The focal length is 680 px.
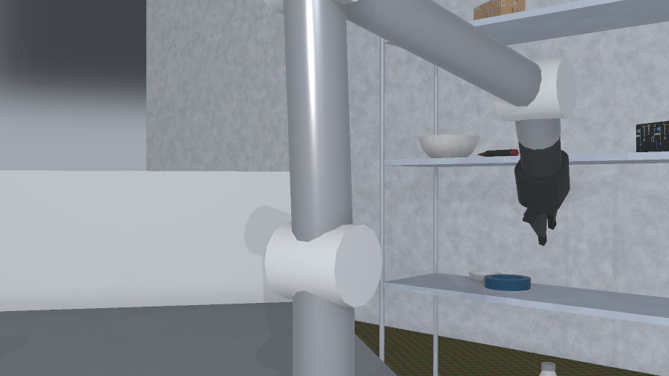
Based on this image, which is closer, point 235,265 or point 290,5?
point 290,5

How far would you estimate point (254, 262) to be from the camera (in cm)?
124.8

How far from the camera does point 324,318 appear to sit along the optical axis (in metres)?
0.520

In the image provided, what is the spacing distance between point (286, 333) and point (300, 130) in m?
0.547

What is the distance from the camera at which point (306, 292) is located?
0.523 m

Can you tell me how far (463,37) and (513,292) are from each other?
1.019 metres

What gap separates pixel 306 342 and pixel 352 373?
0.047 meters

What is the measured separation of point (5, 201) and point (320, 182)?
0.854m

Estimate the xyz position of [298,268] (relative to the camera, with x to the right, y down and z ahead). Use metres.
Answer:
(-0.028, 0.061, 0.518)

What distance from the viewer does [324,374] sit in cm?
52.0

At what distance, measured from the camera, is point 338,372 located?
0.523 meters

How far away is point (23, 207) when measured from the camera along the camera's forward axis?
46.10 inches

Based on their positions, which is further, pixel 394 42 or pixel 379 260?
pixel 394 42

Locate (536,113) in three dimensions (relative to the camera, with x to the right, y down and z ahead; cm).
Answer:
(21.5, -8.0, 72.4)

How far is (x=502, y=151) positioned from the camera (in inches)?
59.05

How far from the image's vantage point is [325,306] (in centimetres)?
52.0

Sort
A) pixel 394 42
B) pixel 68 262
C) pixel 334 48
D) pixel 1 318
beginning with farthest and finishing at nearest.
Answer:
pixel 68 262 → pixel 1 318 → pixel 394 42 → pixel 334 48

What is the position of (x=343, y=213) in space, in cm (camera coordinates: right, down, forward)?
(0.7, 2.0, 52.4)

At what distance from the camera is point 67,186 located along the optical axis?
118.5cm

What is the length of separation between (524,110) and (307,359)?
1.220 feet

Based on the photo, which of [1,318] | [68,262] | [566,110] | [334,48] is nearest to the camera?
[334,48]

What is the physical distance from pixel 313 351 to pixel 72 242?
79.9 centimetres

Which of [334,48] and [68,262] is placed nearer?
[334,48]
